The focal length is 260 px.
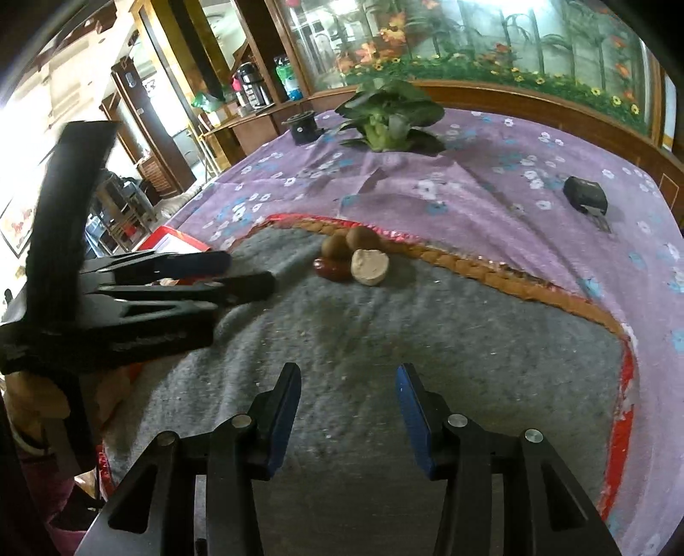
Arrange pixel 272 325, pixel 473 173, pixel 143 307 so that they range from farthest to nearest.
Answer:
pixel 473 173 → pixel 272 325 → pixel 143 307

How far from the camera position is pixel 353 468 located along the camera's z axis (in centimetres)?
12.8

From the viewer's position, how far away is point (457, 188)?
0.22 m

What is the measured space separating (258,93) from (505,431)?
79.49 inches

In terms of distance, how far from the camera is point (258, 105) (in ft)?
4.42

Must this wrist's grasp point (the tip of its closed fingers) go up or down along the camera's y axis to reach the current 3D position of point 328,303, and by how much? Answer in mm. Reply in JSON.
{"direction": "up", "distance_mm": 37}

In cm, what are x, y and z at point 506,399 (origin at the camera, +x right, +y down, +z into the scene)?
(9.3, 5.5, 12.5)

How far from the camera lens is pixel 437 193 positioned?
0.24 meters

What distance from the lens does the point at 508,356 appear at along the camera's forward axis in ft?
0.45

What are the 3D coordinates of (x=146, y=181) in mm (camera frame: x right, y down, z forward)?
(-3294, -2045, 3105)

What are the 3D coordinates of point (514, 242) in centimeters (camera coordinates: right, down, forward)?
(14.3, -5.2, 18.6)

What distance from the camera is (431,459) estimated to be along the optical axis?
65mm

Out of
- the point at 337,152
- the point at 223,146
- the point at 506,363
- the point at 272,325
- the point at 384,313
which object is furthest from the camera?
the point at 223,146

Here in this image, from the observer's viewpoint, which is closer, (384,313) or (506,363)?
(506,363)

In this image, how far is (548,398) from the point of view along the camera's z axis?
114 mm

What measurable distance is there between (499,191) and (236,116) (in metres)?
2.00

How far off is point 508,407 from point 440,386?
4.4 cm

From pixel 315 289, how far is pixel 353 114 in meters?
0.29

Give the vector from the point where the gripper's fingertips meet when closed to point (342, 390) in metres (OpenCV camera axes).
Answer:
(-0.002, 0.017, 0.029)

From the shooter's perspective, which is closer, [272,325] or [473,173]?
[272,325]

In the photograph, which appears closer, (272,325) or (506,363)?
(506,363)

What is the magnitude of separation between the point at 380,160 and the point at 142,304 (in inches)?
12.92

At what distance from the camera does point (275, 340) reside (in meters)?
0.19

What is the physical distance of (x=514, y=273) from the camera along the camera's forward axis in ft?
0.54

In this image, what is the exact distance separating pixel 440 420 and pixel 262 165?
53.1 cm

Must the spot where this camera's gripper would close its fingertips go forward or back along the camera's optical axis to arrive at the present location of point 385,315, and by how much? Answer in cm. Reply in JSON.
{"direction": "forward", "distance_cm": 5.1}

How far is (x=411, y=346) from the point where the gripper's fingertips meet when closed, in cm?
5.4
